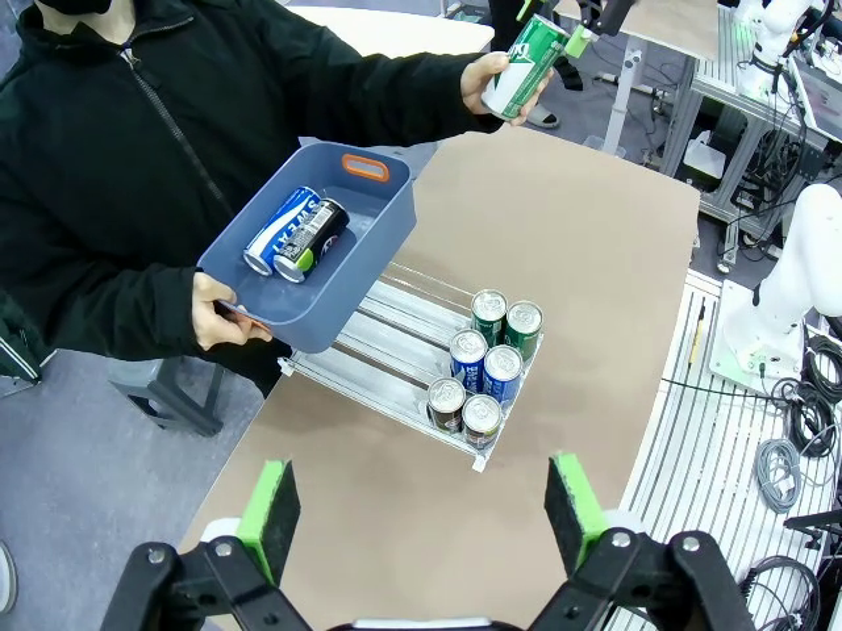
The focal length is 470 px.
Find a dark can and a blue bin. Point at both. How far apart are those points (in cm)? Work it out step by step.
Dark can: at (320, 230), depth ~ 60.4 cm
Blue bin: at (305, 314), depth ~ 52.3 cm
Gap across the image ~ 11.1 cm
Depth gap = 60.4 - 52.3 = 8.1 cm
Straight-line distance = sqrt(gap across the image**2 + depth gap**2) = sqrt(11.1**2 + 8.1**2) = 13.7 cm
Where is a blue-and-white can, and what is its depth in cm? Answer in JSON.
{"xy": [261, 253], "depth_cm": 59.1}
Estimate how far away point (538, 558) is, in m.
0.622
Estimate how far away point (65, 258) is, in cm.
48.6
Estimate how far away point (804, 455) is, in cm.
73.6
